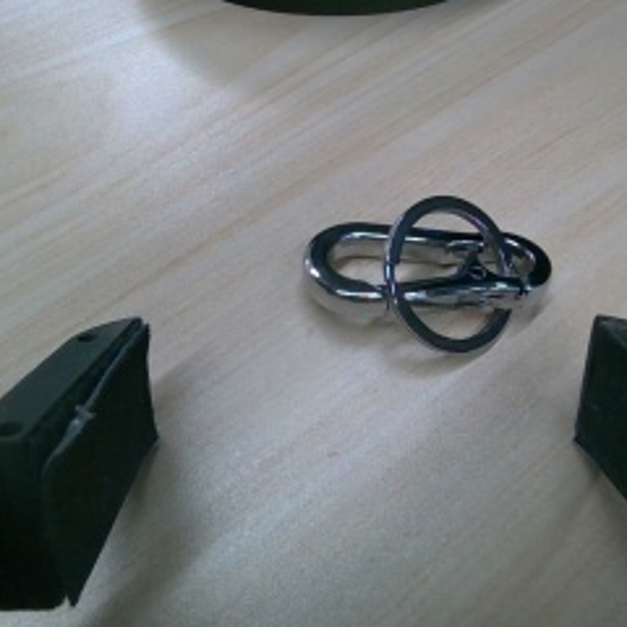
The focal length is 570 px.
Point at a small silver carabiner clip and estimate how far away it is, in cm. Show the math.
Pixel: (500, 262)
Opposite edges: (324, 230), (526, 301)
Apparent size = √((526 − 324)² + (301 − 230)²) = 214 px
True size ≈ 4.2 cm
Depth = focal length × true size ÷ apparent size = 570 × 4.2 ÷ 214 = 11.2 cm
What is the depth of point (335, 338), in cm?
11.3
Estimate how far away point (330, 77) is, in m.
0.151
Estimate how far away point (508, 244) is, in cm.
11.5
